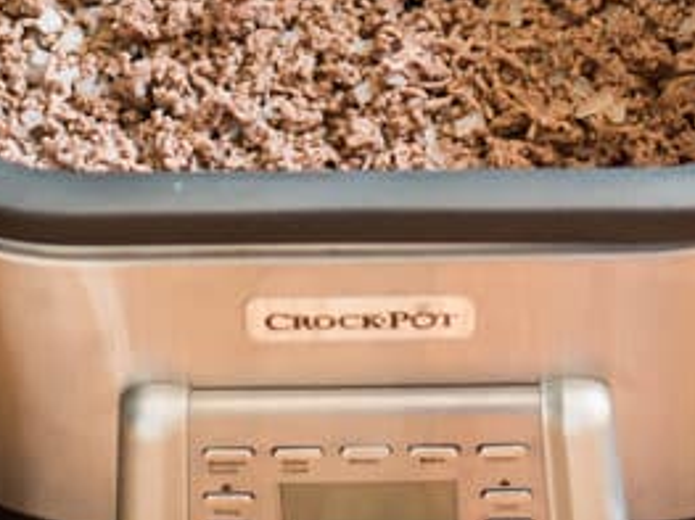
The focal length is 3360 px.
The longest side of the crock-pot logo text is approximately 0.071 m.
The distance from the camera to the control panel display screen is 1.106 m.
From the lens, the crock-pot logo text is about 1.053 m away.
